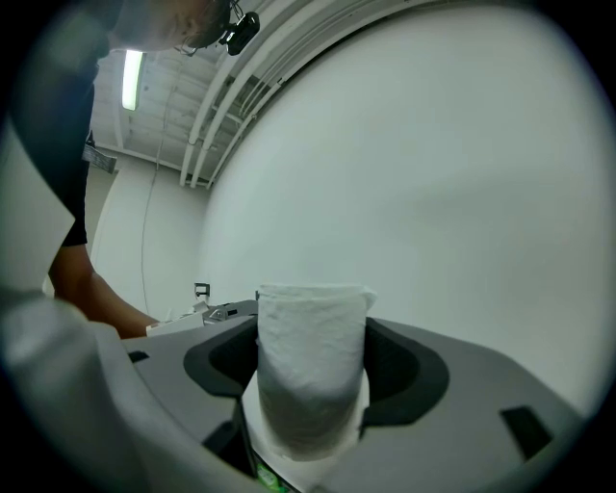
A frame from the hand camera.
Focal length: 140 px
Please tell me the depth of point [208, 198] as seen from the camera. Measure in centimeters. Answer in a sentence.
From the viewpoint of this photo, point [208, 198] is 212.7 centimeters away.
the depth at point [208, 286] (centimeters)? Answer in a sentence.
From the lens, point [208, 286] is about 100.4 centimeters away.
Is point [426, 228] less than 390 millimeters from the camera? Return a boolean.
true
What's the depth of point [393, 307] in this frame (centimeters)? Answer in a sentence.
From the lens, point [393, 307] is about 19.9 centimeters away.
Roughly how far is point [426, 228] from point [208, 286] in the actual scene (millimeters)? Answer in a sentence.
A straight line from point [426, 228] to point [208, 286] would be 1332 millimeters long.
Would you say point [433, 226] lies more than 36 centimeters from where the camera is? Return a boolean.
false
